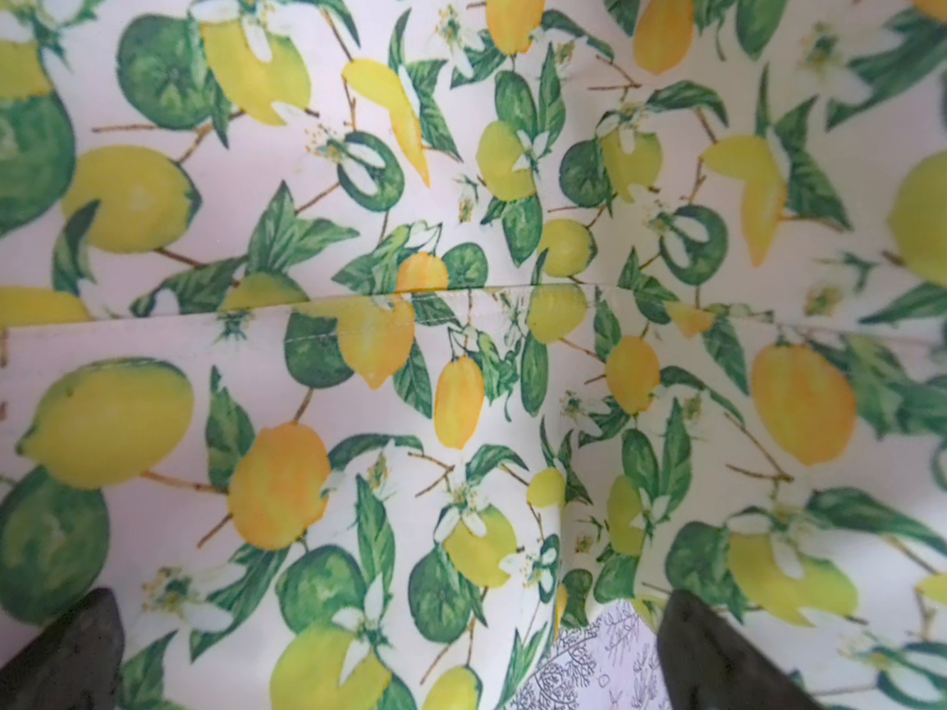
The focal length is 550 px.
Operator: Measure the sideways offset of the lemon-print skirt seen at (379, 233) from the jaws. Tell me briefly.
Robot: Something like 4 mm left.
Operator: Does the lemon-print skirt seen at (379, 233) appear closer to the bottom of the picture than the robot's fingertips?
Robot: No.
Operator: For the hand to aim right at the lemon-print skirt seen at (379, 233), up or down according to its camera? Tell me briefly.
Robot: It has to go up to point at the lemon-print skirt seen at (379, 233).
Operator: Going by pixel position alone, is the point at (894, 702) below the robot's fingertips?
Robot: Yes.
